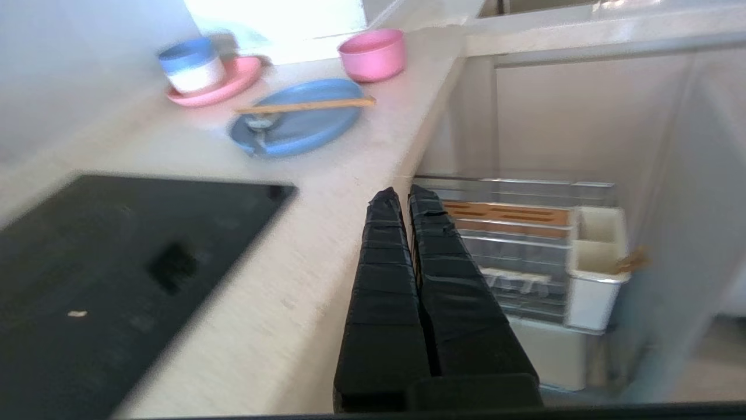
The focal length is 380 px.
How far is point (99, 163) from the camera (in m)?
0.63
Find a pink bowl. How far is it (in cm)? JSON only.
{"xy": [374, 51], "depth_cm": 58.9}
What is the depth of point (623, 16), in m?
0.61
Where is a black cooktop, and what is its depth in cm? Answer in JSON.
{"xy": [118, 255], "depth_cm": 40.3}
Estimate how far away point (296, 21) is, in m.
0.77
